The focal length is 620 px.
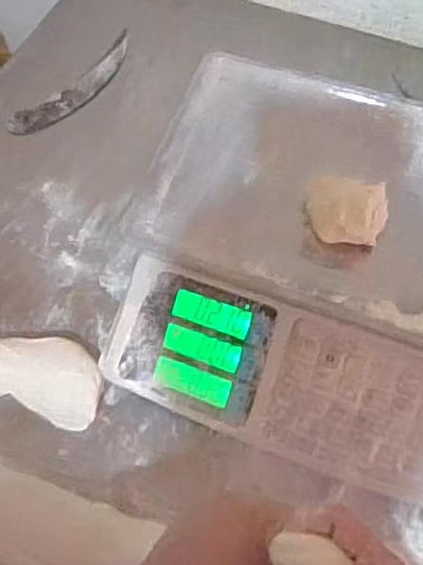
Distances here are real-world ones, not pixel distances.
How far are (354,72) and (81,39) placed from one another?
367 mm

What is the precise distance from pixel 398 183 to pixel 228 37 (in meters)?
0.35

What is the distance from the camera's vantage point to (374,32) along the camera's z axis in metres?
0.81

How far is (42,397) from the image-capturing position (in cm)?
57.0

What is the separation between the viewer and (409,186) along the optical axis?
59.2 cm

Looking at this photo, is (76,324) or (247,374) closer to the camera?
(247,374)

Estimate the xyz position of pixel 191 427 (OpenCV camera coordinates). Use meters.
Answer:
(-0.021, 0.127, 0.595)

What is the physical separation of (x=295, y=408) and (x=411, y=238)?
18.1cm

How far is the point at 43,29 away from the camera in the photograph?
81.2 cm

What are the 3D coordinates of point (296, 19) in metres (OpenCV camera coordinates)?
(0.120, -0.371, 0.837)

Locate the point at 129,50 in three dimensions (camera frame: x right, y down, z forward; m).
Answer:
(-0.111, -0.311, 0.788)

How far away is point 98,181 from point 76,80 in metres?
0.16

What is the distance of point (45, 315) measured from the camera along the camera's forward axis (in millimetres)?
635

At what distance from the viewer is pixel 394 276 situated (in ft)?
1.83

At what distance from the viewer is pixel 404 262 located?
56.4cm

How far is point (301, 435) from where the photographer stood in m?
0.56

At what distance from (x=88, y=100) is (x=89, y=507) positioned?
1.539 ft

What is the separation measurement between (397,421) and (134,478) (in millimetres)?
230

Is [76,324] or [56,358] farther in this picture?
[76,324]

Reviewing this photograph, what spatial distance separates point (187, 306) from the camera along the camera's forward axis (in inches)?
22.52
